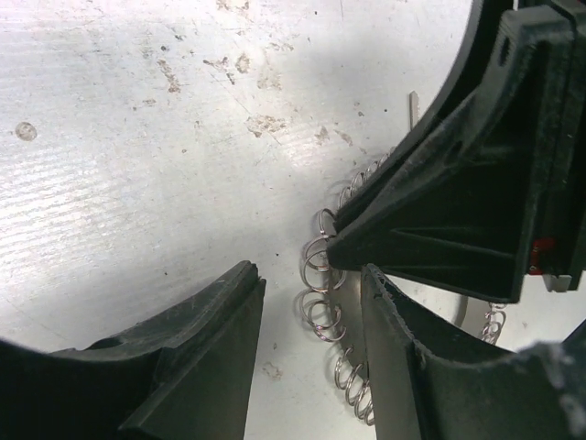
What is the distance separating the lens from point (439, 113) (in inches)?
6.19

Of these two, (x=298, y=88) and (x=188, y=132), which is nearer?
(x=188, y=132)

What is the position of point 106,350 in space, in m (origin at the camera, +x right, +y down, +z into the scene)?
(-0.032, 0.023, 0.070)

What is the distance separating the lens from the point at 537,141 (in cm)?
10.5

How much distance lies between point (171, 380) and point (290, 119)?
0.553 feet

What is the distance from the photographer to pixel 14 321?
0.15 metres

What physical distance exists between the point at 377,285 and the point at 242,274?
42 mm

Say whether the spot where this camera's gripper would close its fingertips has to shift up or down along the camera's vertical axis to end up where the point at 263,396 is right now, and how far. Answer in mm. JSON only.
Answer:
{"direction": "down", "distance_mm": 65}

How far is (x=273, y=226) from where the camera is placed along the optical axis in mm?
202

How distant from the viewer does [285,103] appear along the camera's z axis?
0.698 ft

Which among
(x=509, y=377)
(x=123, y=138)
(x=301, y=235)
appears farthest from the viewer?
(x=301, y=235)

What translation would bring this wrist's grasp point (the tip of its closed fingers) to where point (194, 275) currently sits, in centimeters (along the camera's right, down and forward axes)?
(-5.0, 0.6, 3.1)

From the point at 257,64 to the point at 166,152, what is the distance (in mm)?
69

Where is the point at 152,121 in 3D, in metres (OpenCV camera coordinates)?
(-0.061, -0.043, 0.179)

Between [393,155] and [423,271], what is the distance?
53 millimetres

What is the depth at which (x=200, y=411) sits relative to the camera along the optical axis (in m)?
0.08

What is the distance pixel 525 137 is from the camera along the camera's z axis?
11.0cm

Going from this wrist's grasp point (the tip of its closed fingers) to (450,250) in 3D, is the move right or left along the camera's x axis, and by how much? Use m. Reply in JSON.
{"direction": "right", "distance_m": 0.056}

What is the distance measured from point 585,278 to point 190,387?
407 mm

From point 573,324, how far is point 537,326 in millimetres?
60

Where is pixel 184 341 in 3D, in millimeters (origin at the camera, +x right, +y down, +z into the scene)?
(-21, 23, 77)

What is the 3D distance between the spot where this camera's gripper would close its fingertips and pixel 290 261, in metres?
0.06

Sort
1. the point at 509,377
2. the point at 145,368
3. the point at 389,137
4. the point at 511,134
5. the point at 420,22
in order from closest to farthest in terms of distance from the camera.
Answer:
the point at 509,377 < the point at 145,368 < the point at 511,134 < the point at 389,137 < the point at 420,22

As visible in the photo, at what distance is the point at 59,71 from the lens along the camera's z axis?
0.538ft

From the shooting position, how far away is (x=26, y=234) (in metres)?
0.15

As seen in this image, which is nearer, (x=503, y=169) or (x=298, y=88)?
(x=503, y=169)

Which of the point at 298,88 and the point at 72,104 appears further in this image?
the point at 298,88
